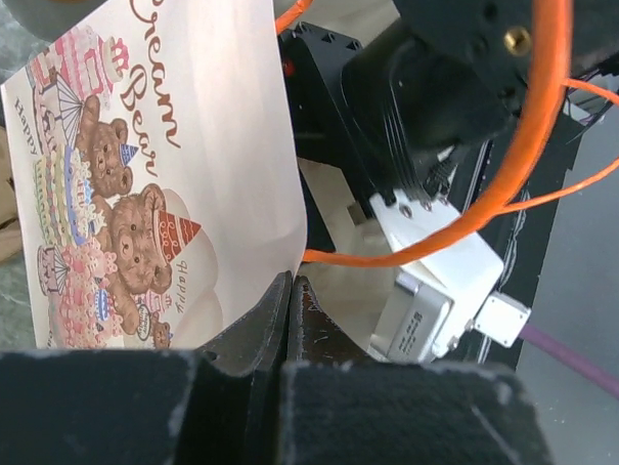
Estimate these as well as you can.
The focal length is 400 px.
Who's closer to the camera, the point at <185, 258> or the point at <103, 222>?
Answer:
The point at <185, 258>.
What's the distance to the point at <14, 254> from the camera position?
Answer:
About 12.0 in.
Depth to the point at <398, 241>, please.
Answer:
About 6.0 in.
